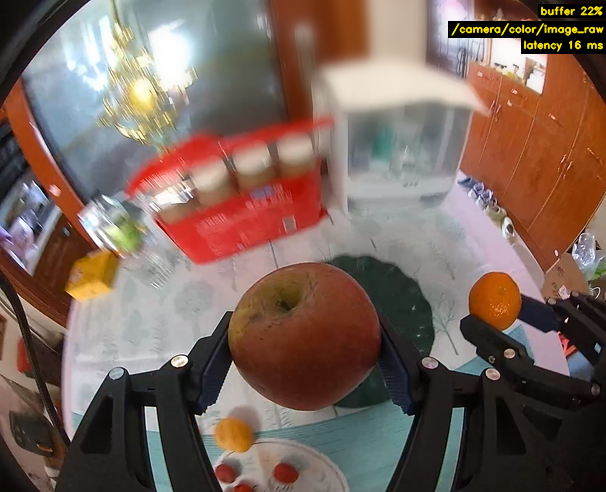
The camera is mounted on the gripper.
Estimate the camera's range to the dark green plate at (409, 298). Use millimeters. 329 mm.
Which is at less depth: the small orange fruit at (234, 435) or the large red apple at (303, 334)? The large red apple.
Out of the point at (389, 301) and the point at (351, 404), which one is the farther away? The point at (389, 301).
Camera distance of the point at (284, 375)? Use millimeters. 77 mm.
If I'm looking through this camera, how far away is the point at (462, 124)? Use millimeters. 280 mm.
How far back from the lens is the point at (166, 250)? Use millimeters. 450 mm.
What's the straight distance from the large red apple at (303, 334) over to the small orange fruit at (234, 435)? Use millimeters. 253 mm.
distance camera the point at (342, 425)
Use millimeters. 252 mm.
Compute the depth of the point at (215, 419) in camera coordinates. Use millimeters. 267 mm.
